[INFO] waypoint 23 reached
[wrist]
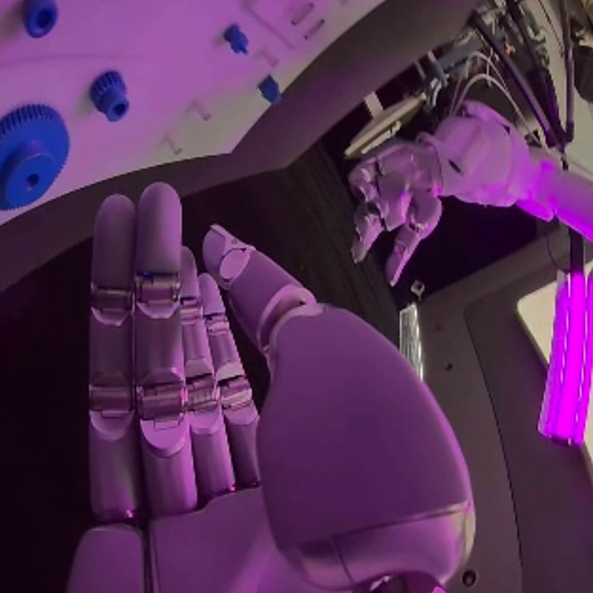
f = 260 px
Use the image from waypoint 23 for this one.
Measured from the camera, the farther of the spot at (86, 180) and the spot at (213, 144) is the spot at (213, 144).
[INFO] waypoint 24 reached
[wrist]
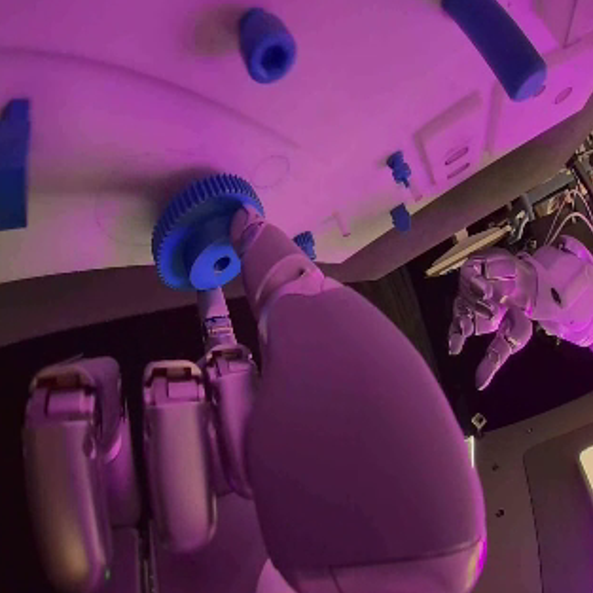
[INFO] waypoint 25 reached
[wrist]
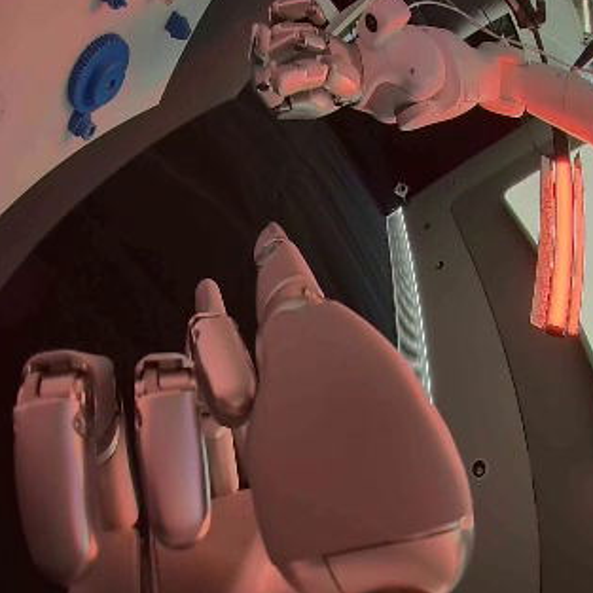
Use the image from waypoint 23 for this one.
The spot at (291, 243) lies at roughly 1.21 m from the camera.
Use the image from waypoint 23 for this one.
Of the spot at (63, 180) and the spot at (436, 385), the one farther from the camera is the spot at (436, 385).
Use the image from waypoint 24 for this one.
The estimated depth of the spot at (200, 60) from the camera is 0.07 m.
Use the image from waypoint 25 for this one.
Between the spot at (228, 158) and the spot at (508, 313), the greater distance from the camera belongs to the spot at (508, 313).
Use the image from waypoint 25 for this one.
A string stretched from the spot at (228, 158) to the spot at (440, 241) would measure 2.09 m.
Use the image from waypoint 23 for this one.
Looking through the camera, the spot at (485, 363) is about 1.81 m away.
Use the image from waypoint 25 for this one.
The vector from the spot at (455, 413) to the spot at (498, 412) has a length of 0.27 m.
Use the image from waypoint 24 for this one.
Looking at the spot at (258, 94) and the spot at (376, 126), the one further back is the spot at (376, 126).
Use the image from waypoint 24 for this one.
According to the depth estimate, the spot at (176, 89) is 0.07 m from the camera.
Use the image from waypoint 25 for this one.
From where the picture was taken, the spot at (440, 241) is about 2.25 m away.
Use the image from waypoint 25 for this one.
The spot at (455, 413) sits 1.29 m from the camera.
